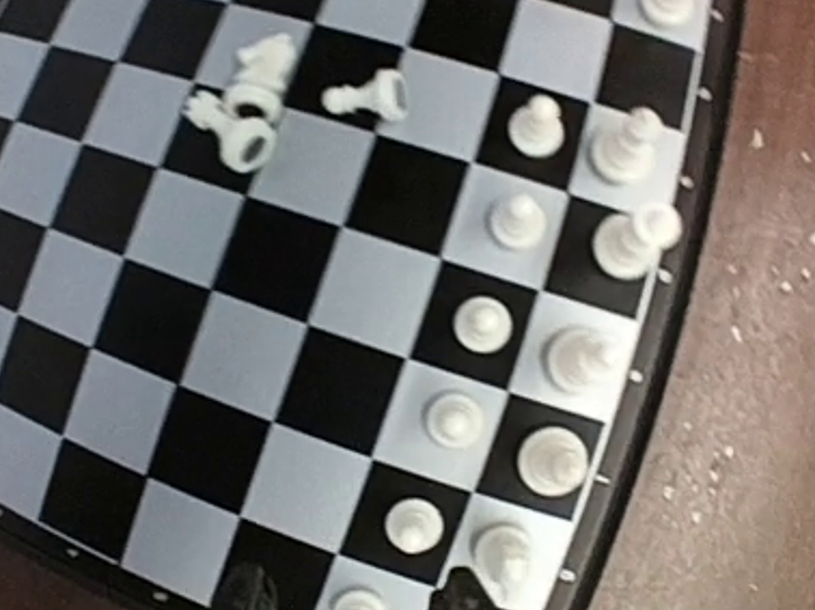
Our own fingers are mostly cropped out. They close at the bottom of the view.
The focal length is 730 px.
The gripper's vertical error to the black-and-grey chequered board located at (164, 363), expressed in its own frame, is 4 cm down.
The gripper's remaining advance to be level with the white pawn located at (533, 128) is 14 cm.
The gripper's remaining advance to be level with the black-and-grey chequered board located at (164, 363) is 12 cm.
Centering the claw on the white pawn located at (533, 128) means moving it 5 cm right and 3 cm up.
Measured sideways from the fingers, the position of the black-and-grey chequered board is 6 cm left.
